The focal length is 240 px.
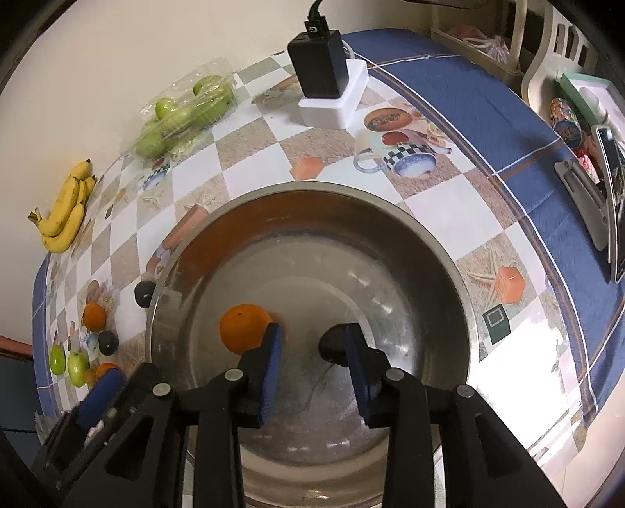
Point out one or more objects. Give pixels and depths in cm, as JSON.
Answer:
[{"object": "dark round fruit", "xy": [332, 346], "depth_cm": 14.0}, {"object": "large steel bowl", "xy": [391, 219], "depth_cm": 14.2}, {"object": "orange", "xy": [242, 329], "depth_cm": 14.6}, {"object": "white block", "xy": [329, 113], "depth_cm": 19.5}]

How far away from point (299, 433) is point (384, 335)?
9.5 cm

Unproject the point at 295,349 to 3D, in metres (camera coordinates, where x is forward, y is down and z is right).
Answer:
(0.163, 0.057, -0.012)

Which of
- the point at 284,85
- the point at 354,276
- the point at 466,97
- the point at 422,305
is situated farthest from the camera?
the point at 284,85

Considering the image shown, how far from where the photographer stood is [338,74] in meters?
0.162

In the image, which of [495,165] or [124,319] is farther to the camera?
[124,319]

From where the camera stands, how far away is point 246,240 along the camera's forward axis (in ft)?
0.606

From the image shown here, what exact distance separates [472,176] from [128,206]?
416mm

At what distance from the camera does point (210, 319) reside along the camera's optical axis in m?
0.181

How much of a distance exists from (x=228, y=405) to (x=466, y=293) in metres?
0.130

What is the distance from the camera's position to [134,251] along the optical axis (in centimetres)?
23.1

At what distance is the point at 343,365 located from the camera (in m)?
0.139

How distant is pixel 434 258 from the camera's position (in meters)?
0.129

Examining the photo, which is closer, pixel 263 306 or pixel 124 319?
pixel 263 306

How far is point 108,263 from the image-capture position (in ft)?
0.795

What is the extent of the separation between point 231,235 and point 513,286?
0.226 meters

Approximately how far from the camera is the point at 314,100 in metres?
0.193

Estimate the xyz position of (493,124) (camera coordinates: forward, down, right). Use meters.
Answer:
(0.175, -0.166, 0.209)
